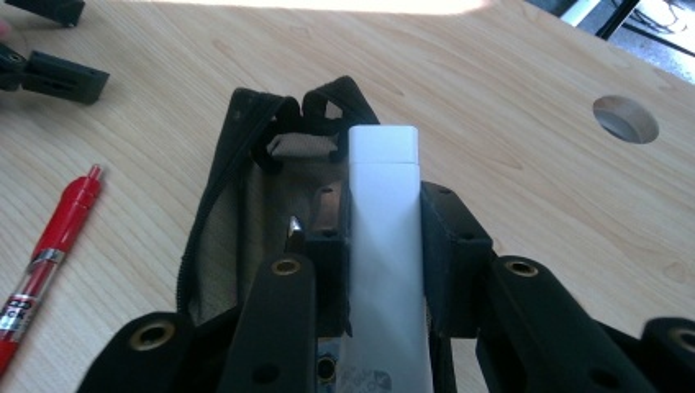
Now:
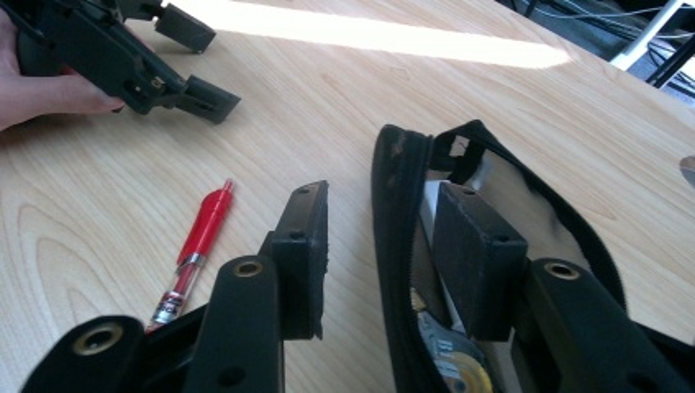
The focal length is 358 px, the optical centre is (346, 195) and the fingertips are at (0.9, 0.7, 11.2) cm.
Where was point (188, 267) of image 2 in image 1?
[42, 264]
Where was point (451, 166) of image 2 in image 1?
[331, 129]
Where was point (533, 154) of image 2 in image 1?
[440, 108]
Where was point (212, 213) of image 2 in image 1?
[73, 203]
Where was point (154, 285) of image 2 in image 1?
[5, 287]
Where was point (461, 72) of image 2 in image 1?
[368, 26]
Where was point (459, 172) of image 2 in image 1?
[341, 135]
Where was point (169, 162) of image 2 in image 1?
[31, 152]
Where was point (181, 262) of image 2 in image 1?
[32, 260]
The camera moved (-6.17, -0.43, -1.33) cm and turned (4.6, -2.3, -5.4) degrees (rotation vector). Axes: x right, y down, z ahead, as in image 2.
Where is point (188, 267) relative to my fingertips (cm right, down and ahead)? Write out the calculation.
Same point in image 1: (42, 264)
Lens distortion: small
With the camera's turn undone = (42, 264) rotated by (-4.6, 2.3, 5.4) degrees = (55, 263)
Parallax in x = 55 - 188 = -133 px
Pixels from centre = 55 - 346 = -291 px
Depth = (focal length × move right - pixels from centre × move ahead) / parallax = (358 × (-6.17) - (-291) × (-1.33)) / (-133) = (-2208.86 - 387.03) / (-133) = -2595.89 / (-133) = 19.5 cm
Right of the camera = (x - centre x) × depth / focal length = (188 - 346) × 19.5 / 358 = -8.6 cm
Down from the camera = (y - centre y) × depth / focal length = (267 - 195) × 19.5 / 358 = 3.9 cm
Offset = (right, down, depth) - fingertips = (-8.6, 3.9, 19.5) - (0.9, 0.7, 11.2) = (-9.5, 3.2, 8.3) cm
Between the fingers? no
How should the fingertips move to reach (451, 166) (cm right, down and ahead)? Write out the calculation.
Same point in image 1: (331, 129)
Lens distortion: small
With the camera's turn undone = (331, 129) rotated by (-4.6, 2.3, 5.4) degrees = (350, 158)
Parallax in x = 350 - 451 = -101 px
Pixels from centre = 350 - 346 = 4 px
Depth = (focal length × move right - pixels from centre × move ahead) / parallax = (358 × (-6.17) - 4 × (-1.33)) / (-101) = (-2208.86 - (-5.32)) / (-101) = -2203.54 / (-101) = 21.8 cm
Right of the camera = (x - centre x) × depth / focal length = (451 - 346) × 21.8 / 358 = 6.4 cm
Down from the camera = (y - centre y) × depth / focal length = (166 - 195) × 21.8 / 358 = -1.8 cm
Offset = (right, down, depth) - fingertips = (6.4, -1.8, 21.8) - (0.9, 0.7, 11.2) = (5.5, -2.5, 10.6) cm
Between the fingers? no
